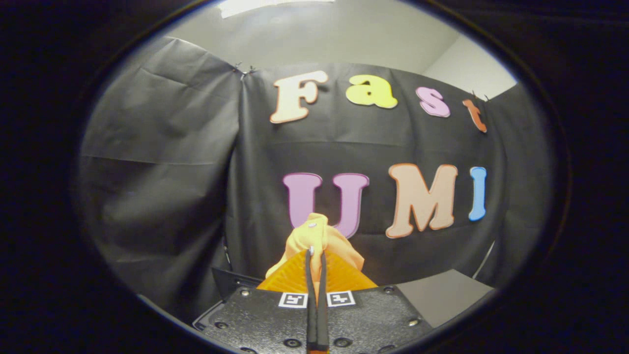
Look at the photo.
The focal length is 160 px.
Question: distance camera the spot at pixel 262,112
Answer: 62.4 cm

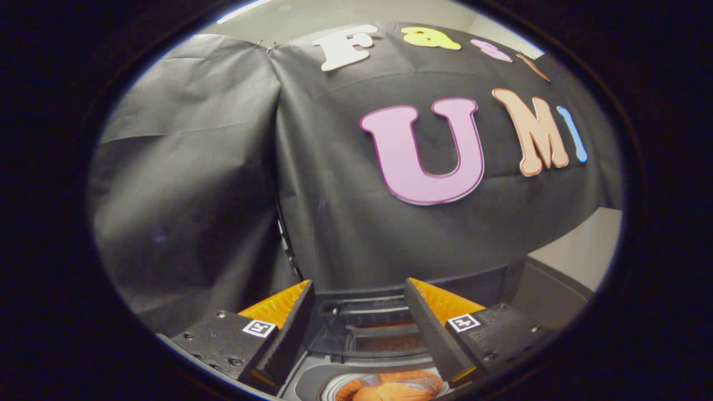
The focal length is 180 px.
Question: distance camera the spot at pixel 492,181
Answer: 37.3 cm

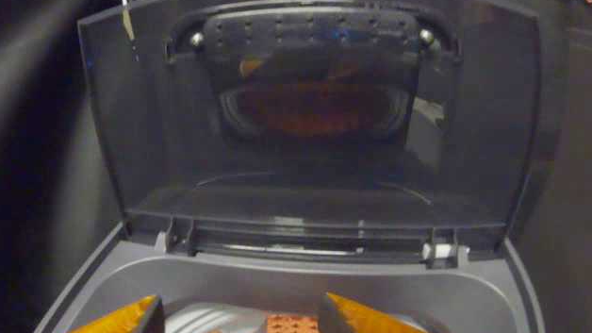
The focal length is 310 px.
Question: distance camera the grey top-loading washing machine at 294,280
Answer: 23.9 cm

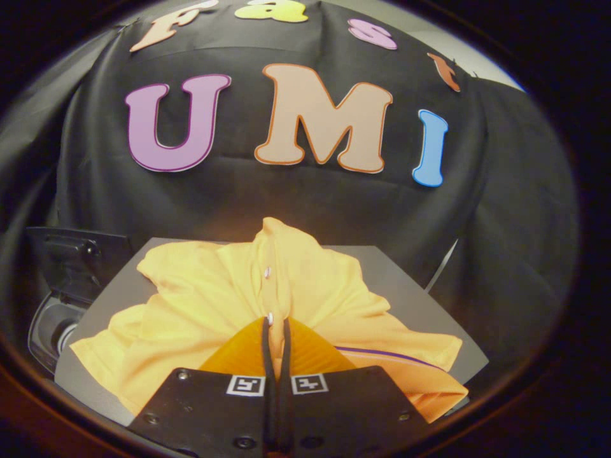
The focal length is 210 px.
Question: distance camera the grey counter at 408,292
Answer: 23.0 cm

